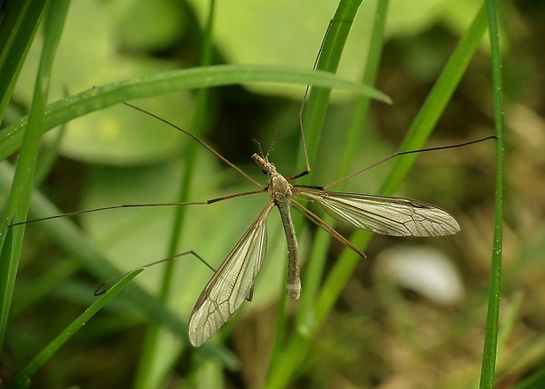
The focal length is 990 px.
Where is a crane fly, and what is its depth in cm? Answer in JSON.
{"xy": [284, 198], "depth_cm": 11.6}
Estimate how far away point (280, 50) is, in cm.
15.1
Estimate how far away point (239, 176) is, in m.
0.17
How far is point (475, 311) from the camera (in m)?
0.17
